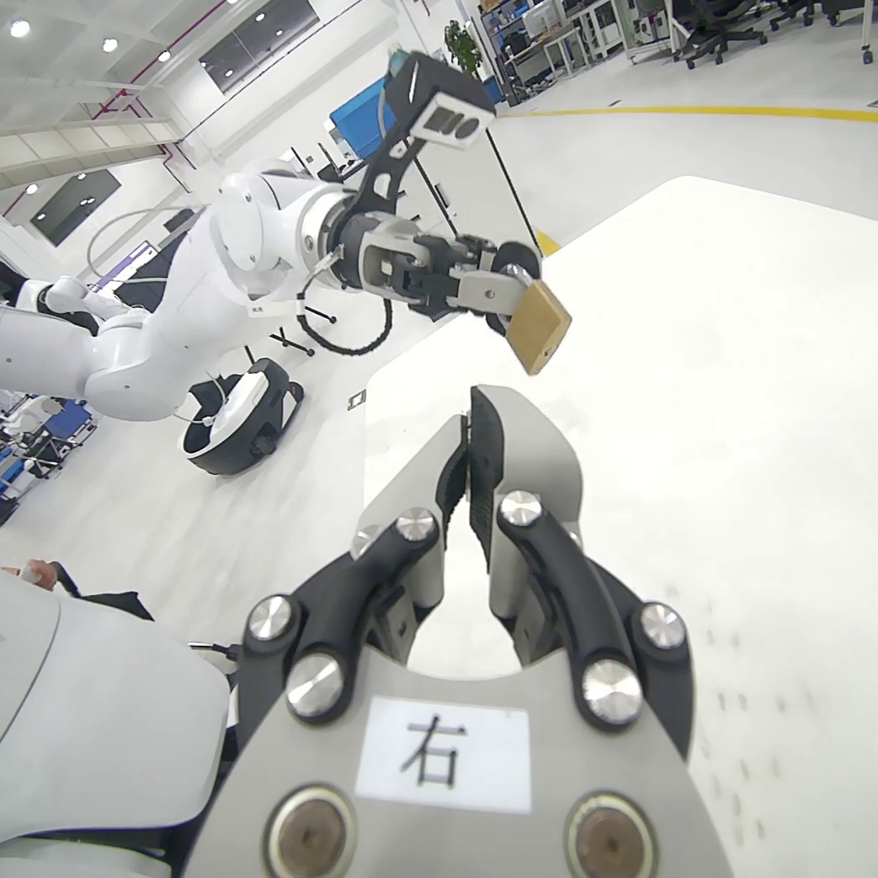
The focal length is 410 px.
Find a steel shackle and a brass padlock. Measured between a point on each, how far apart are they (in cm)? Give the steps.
Steel shackle: at (517, 270), depth ≈ 23.9 cm
Brass padlock: at (540, 327), depth ≈ 22.4 cm
Difference across the image ≈ 3.8 cm
Depth difference = 23.9 - 22.4 = 1.5 cm
Total distance = sqrt(difference across the image^2 + depth difference^2) = sqrt(3.8^2 + 1.5^2) = 4.1 cm
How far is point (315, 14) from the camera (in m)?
4.642
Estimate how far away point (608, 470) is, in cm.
32.6
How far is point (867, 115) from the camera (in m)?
1.560
